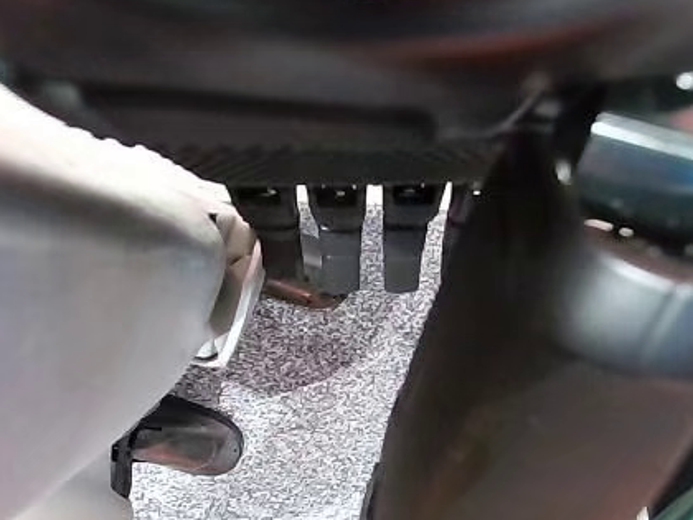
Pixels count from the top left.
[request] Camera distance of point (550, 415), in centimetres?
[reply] 6.1 cm.
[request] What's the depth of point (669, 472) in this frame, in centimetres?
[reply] 6.7 cm.
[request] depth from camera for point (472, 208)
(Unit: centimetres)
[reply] 6.7 cm.
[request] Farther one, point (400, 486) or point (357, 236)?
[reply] Point (357, 236).
